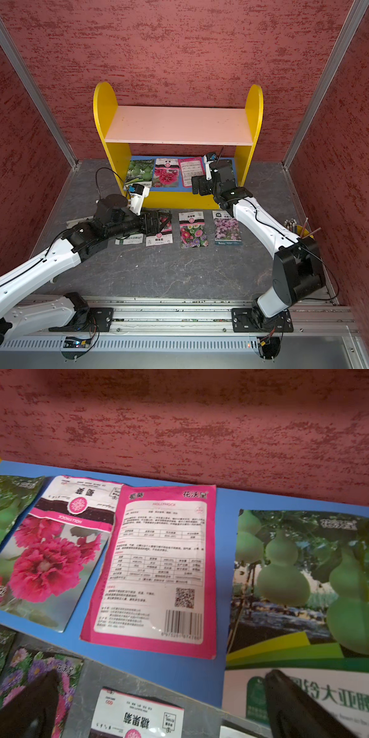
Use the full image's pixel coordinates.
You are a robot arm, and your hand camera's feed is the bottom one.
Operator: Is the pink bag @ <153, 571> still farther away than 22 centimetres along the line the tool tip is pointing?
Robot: No
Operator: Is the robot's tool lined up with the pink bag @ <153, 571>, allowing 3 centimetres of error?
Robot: Yes
